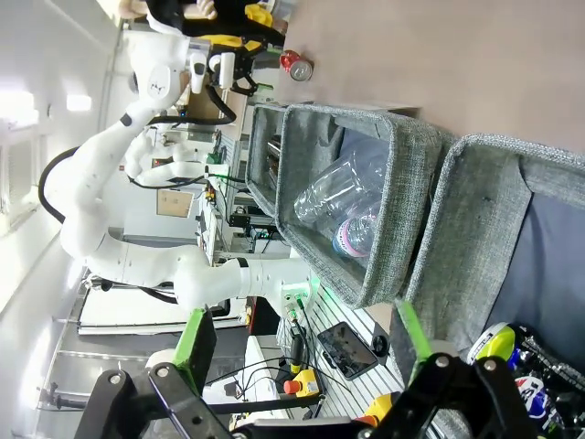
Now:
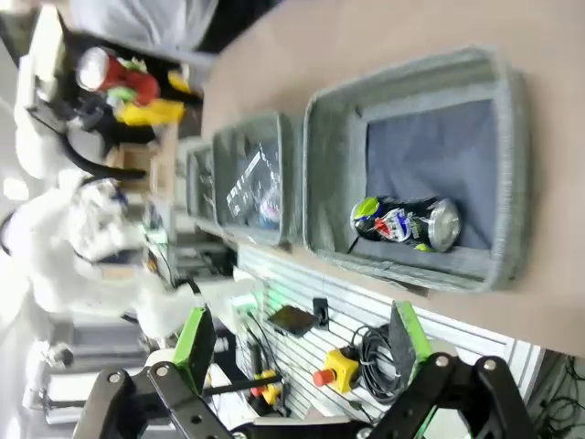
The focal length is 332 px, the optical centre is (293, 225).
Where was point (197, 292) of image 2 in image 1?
[245, 266]
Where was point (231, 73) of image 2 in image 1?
[322, 16]
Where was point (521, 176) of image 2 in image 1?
out of view
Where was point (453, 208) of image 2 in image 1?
out of view
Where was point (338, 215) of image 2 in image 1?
[448, 308]
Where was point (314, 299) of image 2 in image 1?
[376, 326]
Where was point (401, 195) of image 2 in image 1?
[547, 330]
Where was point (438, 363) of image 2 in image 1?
on the gripper
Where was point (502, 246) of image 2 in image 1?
out of view
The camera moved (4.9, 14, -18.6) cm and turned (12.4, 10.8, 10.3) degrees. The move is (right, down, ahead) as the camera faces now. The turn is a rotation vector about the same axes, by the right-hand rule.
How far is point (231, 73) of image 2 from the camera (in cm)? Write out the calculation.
Match in image 1: (322, 16)
Lens distortion: too large to triangulate
Estimated depth ≈ 92.8 cm
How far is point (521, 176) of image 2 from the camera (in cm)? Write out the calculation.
Match in image 1: out of view, so can't triangulate
Estimated depth ≈ 24.3 cm
